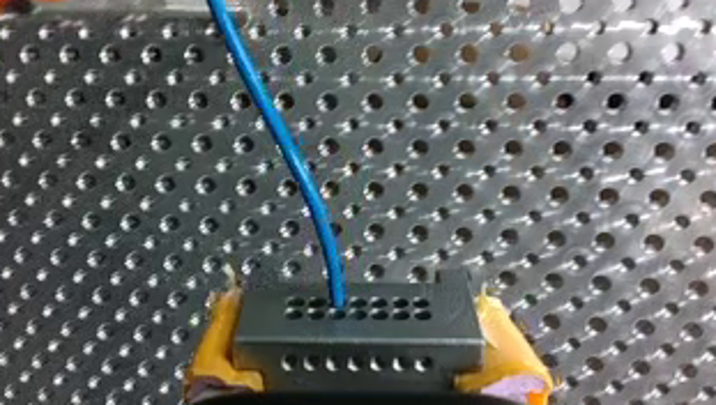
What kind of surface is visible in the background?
The background is a shiny surface perforated with rows of round holes.
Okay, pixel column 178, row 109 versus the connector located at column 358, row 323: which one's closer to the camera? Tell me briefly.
The connector located at column 358, row 323 is closer.
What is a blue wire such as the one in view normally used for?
It is normally used to carry electrical power or signals.
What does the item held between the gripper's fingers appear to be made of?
It appears to be made of rigid plastic.
